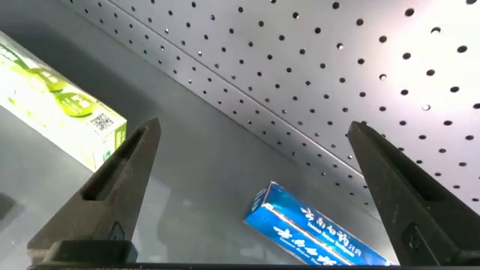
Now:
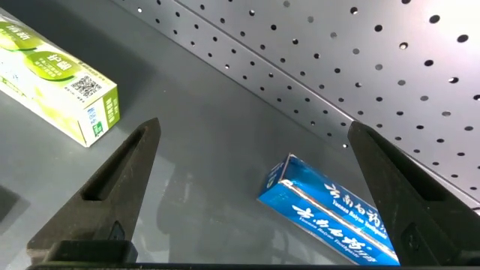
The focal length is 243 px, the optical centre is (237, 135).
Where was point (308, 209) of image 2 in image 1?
[287, 230]
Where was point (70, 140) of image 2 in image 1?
[80, 166]
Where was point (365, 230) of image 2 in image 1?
[336, 249]
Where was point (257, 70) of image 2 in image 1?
[245, 107]
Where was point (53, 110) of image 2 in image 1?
[71, 140]
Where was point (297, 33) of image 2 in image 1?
[279, 79]
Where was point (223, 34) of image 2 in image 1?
[217, 76]
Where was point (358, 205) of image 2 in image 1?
[329, 227]
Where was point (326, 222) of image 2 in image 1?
[303, 242]
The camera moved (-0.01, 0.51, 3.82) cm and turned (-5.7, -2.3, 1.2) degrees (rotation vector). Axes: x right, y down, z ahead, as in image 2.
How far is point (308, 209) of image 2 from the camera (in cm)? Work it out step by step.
In image 1: (287, 230)
Lens distortion: small
Corrected for the turn = (287, 230) rotated by (5.7, 2.3, -1.2) degrees = (297, 203)
Parallax in x = 297 - 308 = -11 px
Pixels from centre = 297 - 237 = 60 px
Depth = (focal length × move right - pixels from centre × move ahead) / parallax = (243 × (-0.01) - 60 × 3.82) / (-11) = (-2.43 - 229.2) / (-11) = -231.63 / (-11) = 21.1 cm
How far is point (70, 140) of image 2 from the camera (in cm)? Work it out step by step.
In image 1: (80, 166)
Lens distortion: small
Corrected for the turn = (80, 166) rotated by (5.7, 2.3, -1.2) degrees = (95, 144)
Parallax in x = 95 - 70 = 25 px
Pixels from centre = 95 - 237 = -142 px
Depth = (focal length × move right - pixels from centre × move ahead) / parallax = (243 × (-0.01) - (-142) × 3.82) / 25 = (-2.43 - (-542.44)) / 25 = 540.01 / 25 = 21.6 cm
